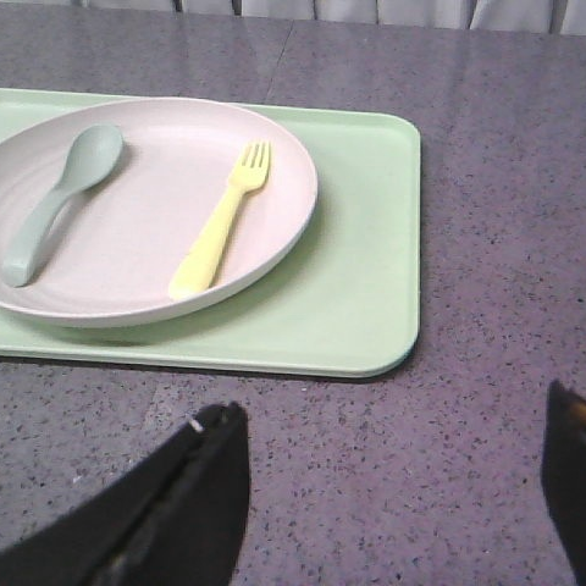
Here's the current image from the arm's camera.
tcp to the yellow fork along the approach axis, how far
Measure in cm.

23.5

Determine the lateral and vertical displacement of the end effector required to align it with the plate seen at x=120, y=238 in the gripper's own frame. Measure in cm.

left: 17.1, down: 4.0

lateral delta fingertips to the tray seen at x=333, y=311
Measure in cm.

left: 3.2

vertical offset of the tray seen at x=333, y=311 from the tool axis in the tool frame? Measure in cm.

down: 7.0

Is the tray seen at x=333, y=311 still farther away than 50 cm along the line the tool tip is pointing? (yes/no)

No.

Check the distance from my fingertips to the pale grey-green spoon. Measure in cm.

39.6

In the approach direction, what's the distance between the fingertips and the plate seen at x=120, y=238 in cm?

27.0

